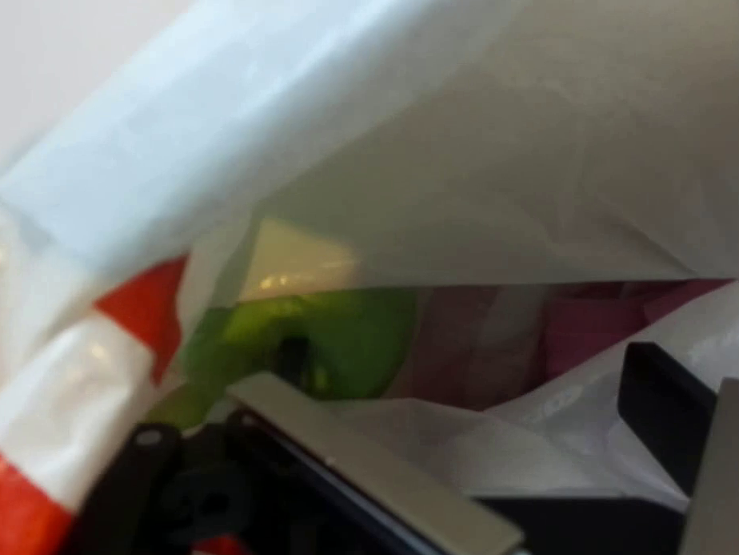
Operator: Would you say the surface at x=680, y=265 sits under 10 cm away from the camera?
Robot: No.
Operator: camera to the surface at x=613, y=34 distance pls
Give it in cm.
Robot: 18.9 cm.
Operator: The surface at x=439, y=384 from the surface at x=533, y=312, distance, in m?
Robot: 0.045 m.
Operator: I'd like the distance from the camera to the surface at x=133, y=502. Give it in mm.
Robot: 85 mm.
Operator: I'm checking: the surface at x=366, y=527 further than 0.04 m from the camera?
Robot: Yes.
